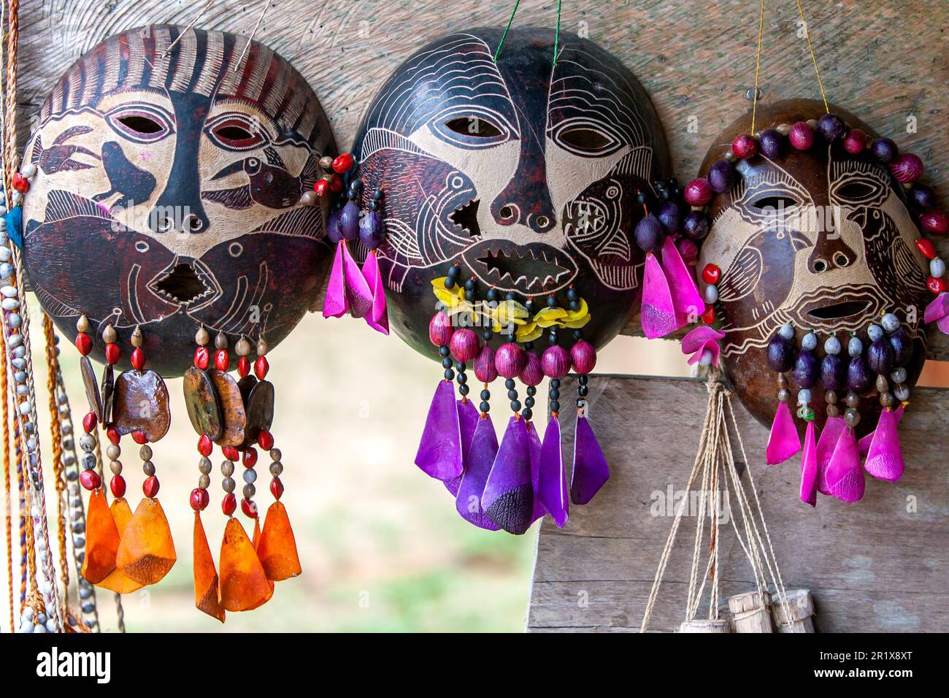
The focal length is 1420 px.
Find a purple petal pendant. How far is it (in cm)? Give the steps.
Location: (511, 482)
Opposite edges: (508, 532), (515, 417)
Apparent size = √((515 - 508)² + (532 - 417)²) = 115 px
Actual size ≈ 6.0 cm
Depth = focal length × actual size / apparent size = 1420 × 6.0 / 115 = 74.1 cm
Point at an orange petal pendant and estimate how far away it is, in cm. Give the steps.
Location: (205, 574)
Opposite edges: (196, 511), (212, 618)
Apparent size = √((212 - 196)² + (618 - 511)²) = 108 px
Actual size ≈ 5.6 cm
Depth = focal length × actual size / apparent size = 1420 × 5.6 / 108 = 73.6 cm
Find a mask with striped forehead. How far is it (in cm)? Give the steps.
Location: (177, 191)
Opposite edges: (155, 365), (198, 31)
Apparent size = √((198 - 155)² + (365 - 31)²) = 337 px
Actual size ≈ 17.2 cm
Depth = focal length × actual size / apparent size = 1420 × 17.2 / 337 = 72.5 cm
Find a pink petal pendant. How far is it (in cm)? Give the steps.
Location: (809, 467)
Opposite edges: (809, 420), (810, 505)
Apparent size = √((810 - 809)² + (505 - 420)²) = 85 px
Actual size ≈ 4.4 cm
Depth = focal length × actual size / apparent size = 1420 × 4.4 / 85 = 73.5 cm
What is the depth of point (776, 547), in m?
0.82
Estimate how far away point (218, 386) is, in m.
0.74
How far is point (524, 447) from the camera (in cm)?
74.3
